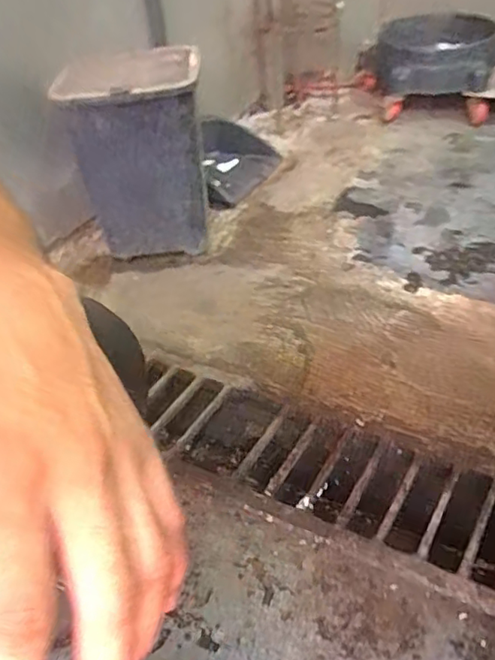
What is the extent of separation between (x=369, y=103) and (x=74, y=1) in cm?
77.9

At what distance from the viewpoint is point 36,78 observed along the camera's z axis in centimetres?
100.7

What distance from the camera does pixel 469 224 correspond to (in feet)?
3.83

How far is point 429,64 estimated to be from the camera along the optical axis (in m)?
1.49

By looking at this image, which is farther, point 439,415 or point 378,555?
point 439,415

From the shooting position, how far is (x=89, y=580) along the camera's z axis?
0.17 meters

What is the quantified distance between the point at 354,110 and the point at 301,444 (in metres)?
1.11

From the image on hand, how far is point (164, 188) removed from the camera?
3.507 ft

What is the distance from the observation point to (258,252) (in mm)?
1158

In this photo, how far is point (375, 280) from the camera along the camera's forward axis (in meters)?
1.05

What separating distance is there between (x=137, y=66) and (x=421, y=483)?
0.88 m

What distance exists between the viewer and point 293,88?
5.604ft

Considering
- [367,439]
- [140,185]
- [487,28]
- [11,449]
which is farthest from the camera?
[487,28]

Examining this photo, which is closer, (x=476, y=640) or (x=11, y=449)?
(x=11, y=449)

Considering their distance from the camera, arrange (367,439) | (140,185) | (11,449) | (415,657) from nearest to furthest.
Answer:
(11,449), (415,657), (367,439), (140,185)

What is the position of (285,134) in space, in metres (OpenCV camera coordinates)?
(0.096, -0.470, 1.558)

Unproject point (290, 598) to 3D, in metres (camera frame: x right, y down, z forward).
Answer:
(0.048, 0.299, 0.604)

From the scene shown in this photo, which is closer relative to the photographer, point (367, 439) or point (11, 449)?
point (11, 449)

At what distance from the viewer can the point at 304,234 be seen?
118.8 cm

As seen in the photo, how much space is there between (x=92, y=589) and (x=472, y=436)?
695mm

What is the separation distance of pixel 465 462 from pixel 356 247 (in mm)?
527

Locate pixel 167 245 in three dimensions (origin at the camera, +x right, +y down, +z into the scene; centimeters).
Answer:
(-14.9, -14.7, 113.2)

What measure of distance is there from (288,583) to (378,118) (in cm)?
125.6
